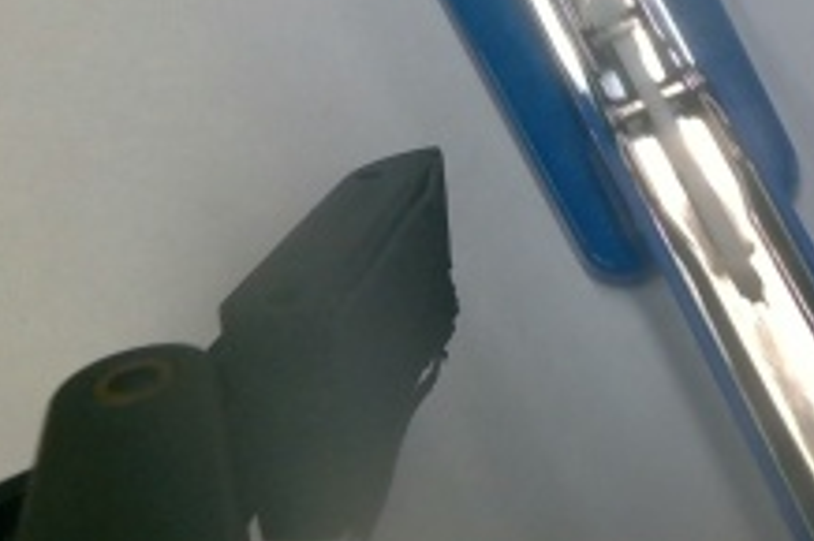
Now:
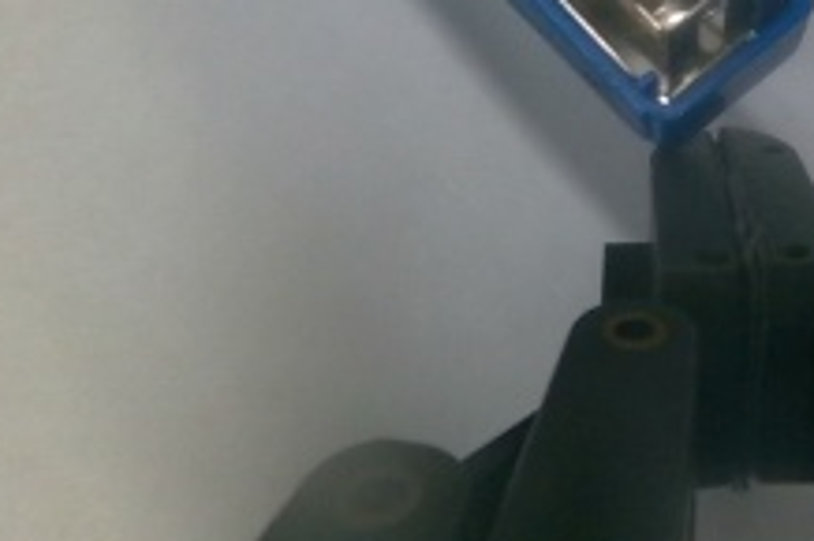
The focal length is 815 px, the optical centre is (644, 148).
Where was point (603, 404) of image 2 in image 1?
on the gripper
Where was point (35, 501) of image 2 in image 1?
out of view
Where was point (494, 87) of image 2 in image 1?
[737, 518]
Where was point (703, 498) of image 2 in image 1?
out of view
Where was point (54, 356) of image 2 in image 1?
out of view
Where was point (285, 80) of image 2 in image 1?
[573, 462]
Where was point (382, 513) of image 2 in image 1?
on the gripper
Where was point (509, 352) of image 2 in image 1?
out of view
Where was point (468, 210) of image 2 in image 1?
out of view
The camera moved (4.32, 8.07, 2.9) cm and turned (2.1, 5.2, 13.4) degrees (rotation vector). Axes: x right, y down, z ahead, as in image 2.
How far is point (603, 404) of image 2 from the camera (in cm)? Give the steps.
In image 1: it moves with the camera, so can't triangulate
Depth by eye ~ 6.1 cm
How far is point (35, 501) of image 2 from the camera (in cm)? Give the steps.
In image 1: out of view, so can't triangulate
Depth by eye ~ 10.8 cm
